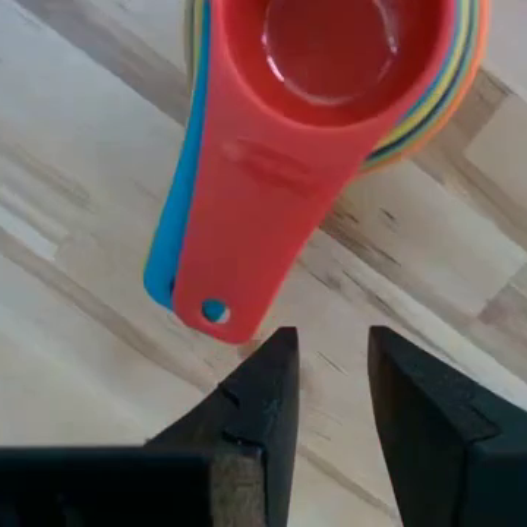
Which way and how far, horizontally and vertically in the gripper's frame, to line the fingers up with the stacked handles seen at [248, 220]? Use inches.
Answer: left: 0.9 in / up: 0.8 in
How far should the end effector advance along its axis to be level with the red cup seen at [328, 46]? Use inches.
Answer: 1.7 in
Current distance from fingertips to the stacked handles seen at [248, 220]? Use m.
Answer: 0.046 m
